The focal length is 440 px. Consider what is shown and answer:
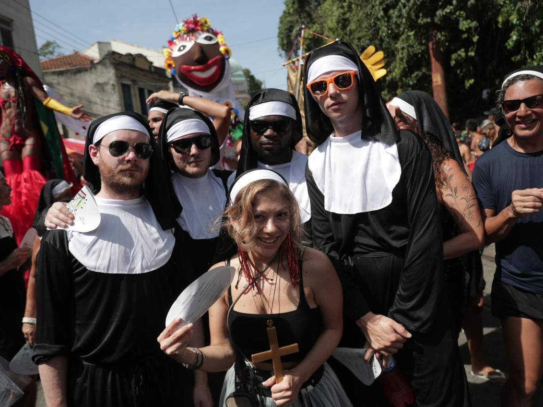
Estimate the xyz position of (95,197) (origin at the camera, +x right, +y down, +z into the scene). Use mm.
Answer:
(-971, -33, 2390)

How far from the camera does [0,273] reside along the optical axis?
10.5 ft

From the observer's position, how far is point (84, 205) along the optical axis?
2.23m

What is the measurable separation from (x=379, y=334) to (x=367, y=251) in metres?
0.44

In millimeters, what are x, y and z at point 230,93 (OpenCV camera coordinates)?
(-528, -1415, 5607)

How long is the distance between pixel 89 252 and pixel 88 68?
31.0 m

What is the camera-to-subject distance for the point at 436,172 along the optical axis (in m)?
2.69

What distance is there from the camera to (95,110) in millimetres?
29889

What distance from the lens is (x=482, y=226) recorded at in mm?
2526

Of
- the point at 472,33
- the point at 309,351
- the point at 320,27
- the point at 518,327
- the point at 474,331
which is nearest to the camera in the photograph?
the point at 309,351

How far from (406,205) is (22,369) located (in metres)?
2.51

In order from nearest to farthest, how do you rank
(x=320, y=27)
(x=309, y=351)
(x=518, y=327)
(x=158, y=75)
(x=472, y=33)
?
(x=309, y=351)
(x=518, y=327)
(x=472, y=33)
(x=320, y=27)
(x=158, y=75)

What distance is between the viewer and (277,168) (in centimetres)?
327

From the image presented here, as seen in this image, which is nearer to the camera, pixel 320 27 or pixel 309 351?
pixel 309 351

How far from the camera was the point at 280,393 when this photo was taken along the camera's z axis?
6.44ft

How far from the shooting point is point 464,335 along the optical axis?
15.3 ft

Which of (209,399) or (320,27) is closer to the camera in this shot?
(209,399)

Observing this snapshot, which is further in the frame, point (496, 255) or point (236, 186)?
point (496, 255)

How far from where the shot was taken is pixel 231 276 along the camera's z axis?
1992 mm

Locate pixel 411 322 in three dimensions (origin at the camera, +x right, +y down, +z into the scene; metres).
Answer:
(0.71, 0.60, 2.21)

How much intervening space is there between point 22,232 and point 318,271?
13.8 feet

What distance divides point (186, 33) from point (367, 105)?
3.49 metres

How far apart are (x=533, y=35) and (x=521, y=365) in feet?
28.2
